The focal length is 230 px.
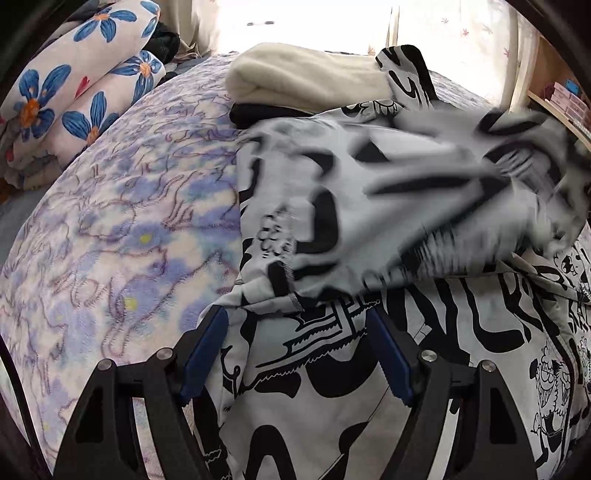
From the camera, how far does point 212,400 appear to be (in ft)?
0.290

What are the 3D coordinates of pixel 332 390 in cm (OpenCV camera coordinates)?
(2.1, 7.8, 10.8)

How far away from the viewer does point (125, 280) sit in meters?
0.147

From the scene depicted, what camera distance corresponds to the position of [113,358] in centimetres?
10.9

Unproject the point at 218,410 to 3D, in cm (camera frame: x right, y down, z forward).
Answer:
(-3.8, 7.9, 8.8)

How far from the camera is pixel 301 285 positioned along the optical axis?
0.127m

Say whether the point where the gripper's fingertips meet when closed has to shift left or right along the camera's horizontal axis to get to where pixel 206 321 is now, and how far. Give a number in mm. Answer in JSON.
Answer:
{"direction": "left", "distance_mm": 39}

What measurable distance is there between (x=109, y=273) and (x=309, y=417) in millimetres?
189

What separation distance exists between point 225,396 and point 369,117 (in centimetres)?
34.4

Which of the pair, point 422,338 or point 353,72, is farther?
point 353,72

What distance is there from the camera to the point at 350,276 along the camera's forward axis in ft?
0.421

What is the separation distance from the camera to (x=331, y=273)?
5.01 inches

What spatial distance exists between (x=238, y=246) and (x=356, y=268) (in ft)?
0.295

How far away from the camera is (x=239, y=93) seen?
28.6 centimetres

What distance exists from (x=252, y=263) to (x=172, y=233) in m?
0.092

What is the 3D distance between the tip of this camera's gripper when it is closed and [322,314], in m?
0.020

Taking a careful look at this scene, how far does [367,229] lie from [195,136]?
0.989ft

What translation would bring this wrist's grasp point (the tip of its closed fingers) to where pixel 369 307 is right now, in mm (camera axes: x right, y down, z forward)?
(49, 2, 10)

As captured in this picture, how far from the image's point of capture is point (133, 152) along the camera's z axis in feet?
0.916

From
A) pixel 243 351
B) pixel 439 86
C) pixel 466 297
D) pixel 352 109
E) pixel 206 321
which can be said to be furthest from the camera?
pixel 439 86

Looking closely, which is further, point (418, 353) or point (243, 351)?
point (243, 351)

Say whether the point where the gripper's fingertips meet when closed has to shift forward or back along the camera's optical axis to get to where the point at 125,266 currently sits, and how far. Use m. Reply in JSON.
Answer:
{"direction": "forward", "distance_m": 0.024}

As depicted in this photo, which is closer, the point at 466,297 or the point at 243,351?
the point at 243,351

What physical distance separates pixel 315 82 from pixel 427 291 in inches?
12.69

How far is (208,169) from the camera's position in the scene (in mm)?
235

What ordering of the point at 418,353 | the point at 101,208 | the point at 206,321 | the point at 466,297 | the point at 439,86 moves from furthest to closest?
the point at 439,86 > the point at 101,208 > the point at 466,297 > the point at 206,321 > the point at 418,353

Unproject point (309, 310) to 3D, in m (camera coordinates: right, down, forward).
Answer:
(0.010, 0.037, 0.139)
